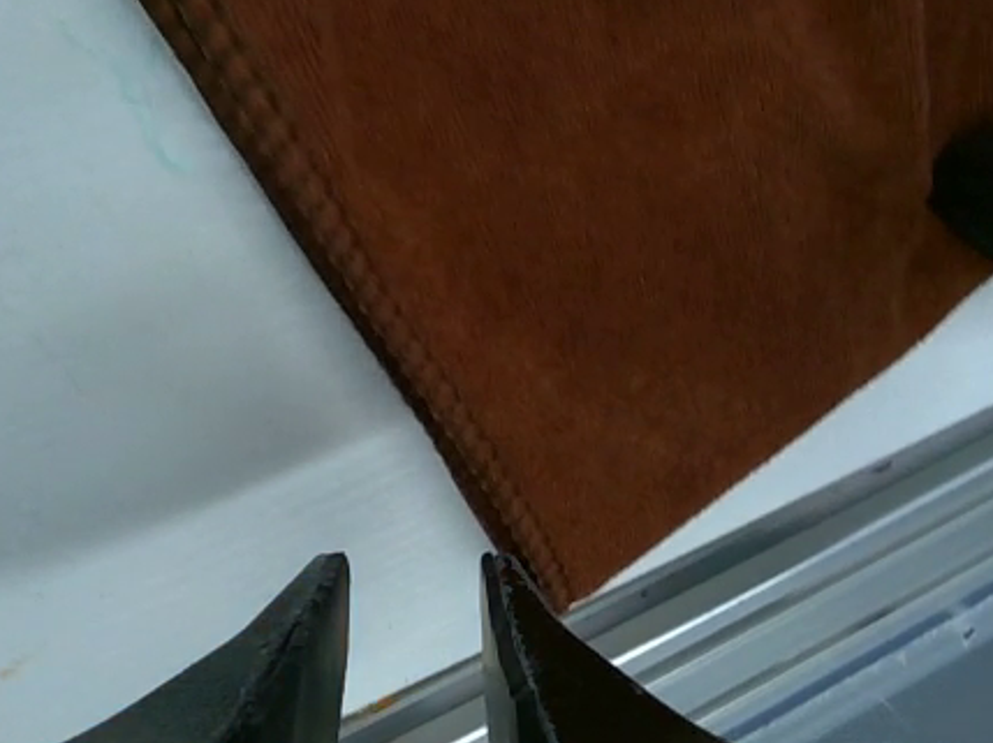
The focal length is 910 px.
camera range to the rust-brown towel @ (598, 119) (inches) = 6.3
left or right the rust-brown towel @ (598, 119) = right
